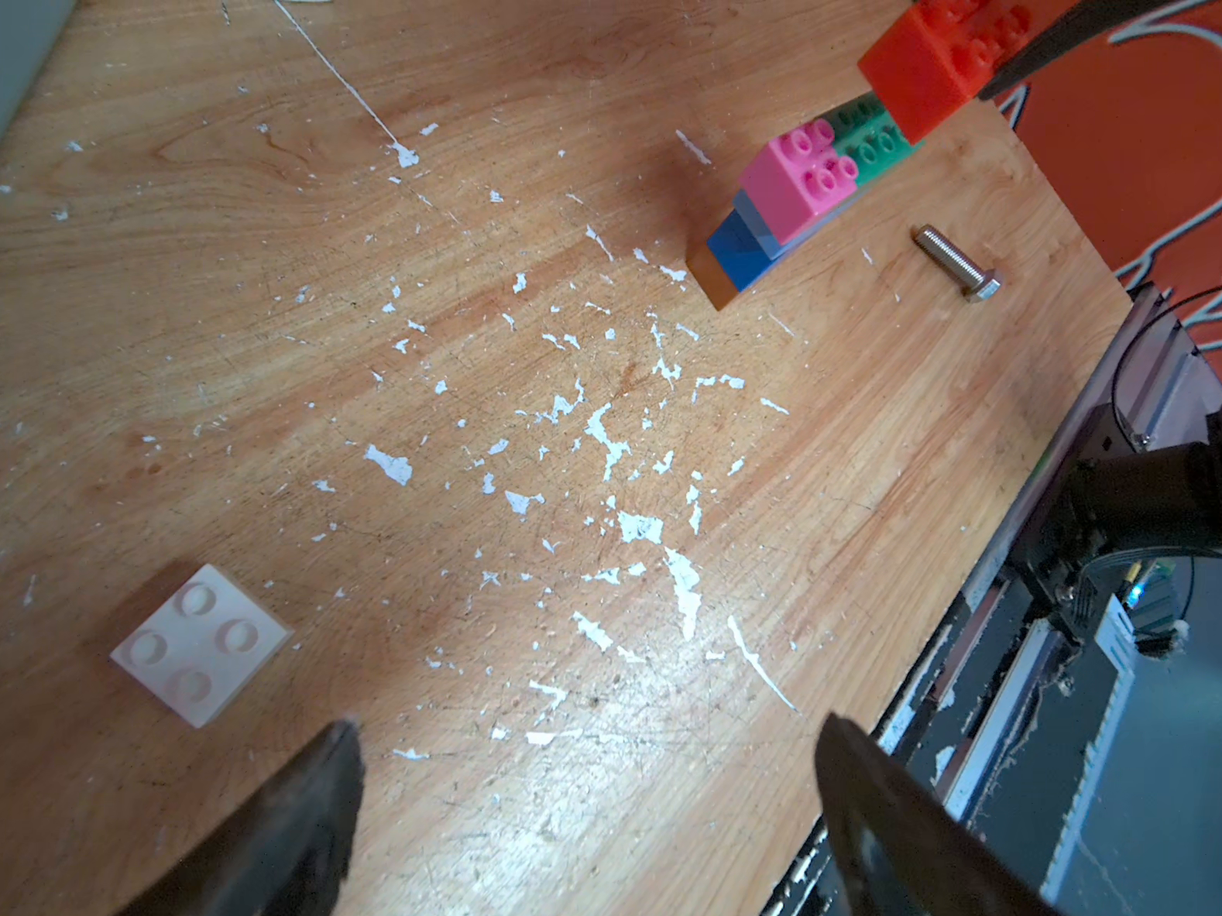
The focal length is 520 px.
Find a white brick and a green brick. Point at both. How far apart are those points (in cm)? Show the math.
White brick: at (198, 643), depth ≈ 15.6 cm
Green brick: at (868, 145), depth ≈ 21.0 cm
Offset across the image ≈ 28.6 cm
Depth offset = 21.0 - 15.6 = 5.4 cm
Distance = sqrt(offset across the image^2 + depth offset^2) = sqrt(28.6^2 + 5.4^2) = 29.1 cm
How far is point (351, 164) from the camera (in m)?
0.24
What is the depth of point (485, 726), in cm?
19.6
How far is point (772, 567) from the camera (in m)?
0.26
